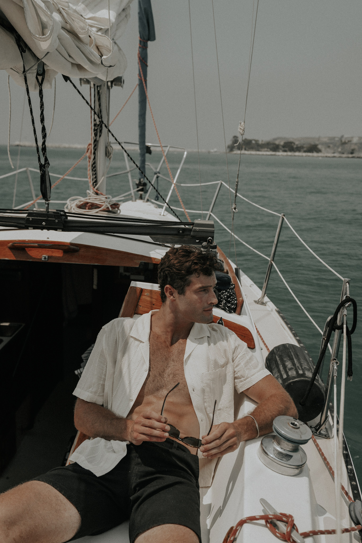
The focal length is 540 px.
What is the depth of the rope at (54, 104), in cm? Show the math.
Edge pixels: (55, 78), (48, 136)
Actual span ≈ 31.1 cm
Span in pixels = √((55 − 48)² + (136 − 78)²) = 58 px
Distance from the camera = focal length × actual span / span in pixels = 540 × 31.1 / 58 = 289.6 cm
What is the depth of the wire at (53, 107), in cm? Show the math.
Edge pixels: (55, 77), (48, 136)
Actual span ≈ 31.7 cm
Span in pixels = √((55 − 48)² + (136 − 77)²) = 59 px
Distance from the camera = focal length × actual span / span in pixels = 540 × 31.7 / 59 = 290.1 cm
